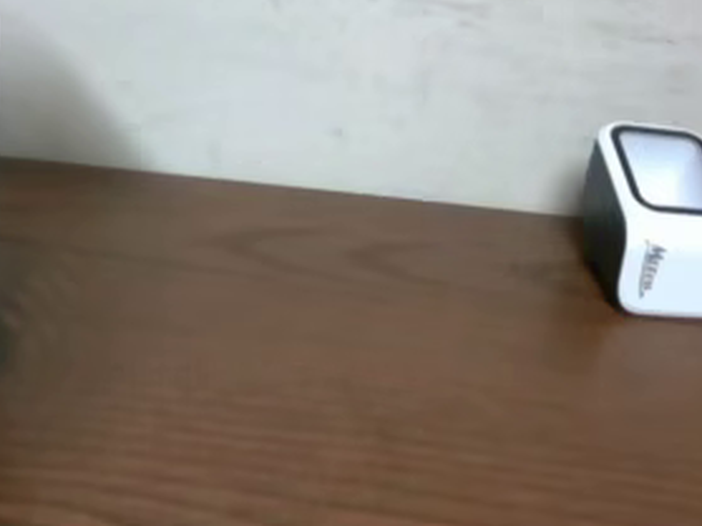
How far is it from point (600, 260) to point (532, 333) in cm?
8.6

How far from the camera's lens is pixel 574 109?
573mm

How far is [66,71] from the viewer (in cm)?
55.9

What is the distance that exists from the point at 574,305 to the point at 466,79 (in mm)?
173

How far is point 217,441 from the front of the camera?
1.177 feet

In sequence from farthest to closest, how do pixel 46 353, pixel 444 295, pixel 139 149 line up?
pixel 139 149, pixel 444 295, pixel 46 353

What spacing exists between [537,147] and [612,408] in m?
0.234

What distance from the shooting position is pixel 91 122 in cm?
57.5

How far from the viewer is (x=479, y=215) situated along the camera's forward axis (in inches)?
24.01

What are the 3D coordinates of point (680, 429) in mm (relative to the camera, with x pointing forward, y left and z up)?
(404, -171, -86)

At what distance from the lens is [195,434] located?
361 millimetres

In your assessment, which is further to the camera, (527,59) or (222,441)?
(527,59)

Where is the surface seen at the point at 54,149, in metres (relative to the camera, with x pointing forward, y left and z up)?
(0.584, 0.200, 0.075)

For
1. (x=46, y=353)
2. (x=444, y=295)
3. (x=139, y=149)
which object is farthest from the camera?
(x=139, y=149)

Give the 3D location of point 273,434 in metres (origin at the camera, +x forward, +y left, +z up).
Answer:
(0.366, 0.034, -0.077)

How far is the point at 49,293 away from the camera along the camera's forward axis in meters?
0.444

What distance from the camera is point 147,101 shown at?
569 mm

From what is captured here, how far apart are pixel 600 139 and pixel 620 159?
23 mm

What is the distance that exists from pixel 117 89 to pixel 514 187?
281 mm

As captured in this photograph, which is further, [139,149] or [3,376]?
[139,149]

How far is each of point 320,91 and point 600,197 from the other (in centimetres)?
19.9

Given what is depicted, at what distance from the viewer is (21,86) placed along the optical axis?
1.849ft
